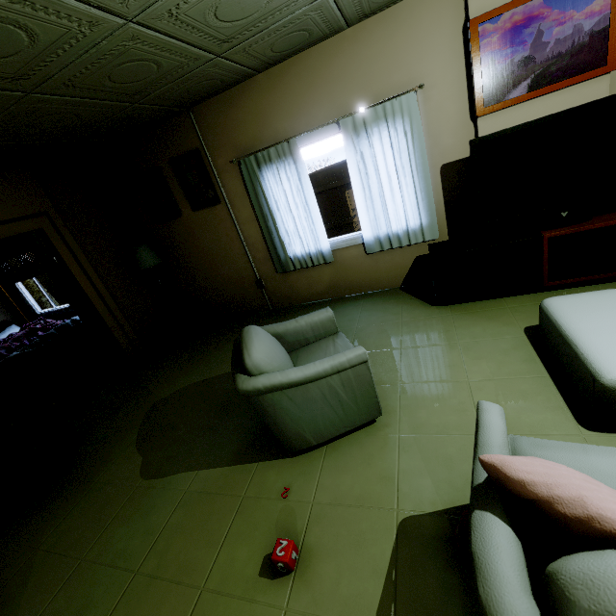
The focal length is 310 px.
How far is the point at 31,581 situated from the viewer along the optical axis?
1.99 m

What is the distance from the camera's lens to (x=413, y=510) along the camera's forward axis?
5.43 feet

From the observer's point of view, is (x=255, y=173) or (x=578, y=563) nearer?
(x=578, y=563)

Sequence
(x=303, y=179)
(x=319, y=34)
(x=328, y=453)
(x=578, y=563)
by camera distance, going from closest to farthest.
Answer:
(x=578, y=563) → (x=328, y=453) → (x=319, y=34) → (x=303, y=179)

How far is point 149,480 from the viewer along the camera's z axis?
244 centimetres

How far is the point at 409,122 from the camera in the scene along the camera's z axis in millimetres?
3182

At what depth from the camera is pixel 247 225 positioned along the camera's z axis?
4277mm

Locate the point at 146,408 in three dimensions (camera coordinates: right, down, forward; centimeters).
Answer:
(-178, 111, 340)

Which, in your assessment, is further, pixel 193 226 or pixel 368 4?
pixel 193 226

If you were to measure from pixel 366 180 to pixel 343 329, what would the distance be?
1743 millimetres

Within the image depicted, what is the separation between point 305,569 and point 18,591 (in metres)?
1.92

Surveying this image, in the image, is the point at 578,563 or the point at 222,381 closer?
the point at 578,563

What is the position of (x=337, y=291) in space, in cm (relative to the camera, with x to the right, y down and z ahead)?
(42, -24, 440)

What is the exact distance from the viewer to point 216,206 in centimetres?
427

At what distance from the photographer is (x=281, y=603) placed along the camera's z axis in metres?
1.48

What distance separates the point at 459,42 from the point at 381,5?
787 millimetres

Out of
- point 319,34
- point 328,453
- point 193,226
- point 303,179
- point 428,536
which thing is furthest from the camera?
point 193,226

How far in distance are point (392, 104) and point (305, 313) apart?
260 cm

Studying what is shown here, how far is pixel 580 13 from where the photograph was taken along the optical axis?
96.3 inches

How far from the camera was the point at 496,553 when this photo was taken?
81 cm

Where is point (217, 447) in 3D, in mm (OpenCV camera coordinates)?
(-750, 1147, 2539)

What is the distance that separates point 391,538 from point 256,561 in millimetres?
741

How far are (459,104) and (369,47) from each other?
41.3 inches
